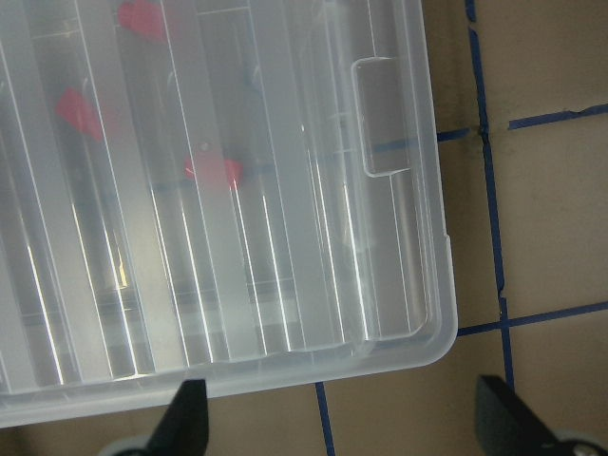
[request] Tell me how far into the scene point (293,376) sits, measured from the camera.
[reply] about 387 millimeters
[request] Give me the range from the camera to point (562,225).
[reply] about 524 millimeters
[request] Measure point (562,225) to point (537,55), straight line.
[reply] about 200 millimeters
[request] At what distance from the camera does point (577,227) appear?
[reply] about 525 millimeters
[request] Please give distance of point (577,227) from point (522,175).
[reply] about 95 millimeters
[request] What's the distance to point (518,85) from the camera position?
[reply] about 498 millimeters
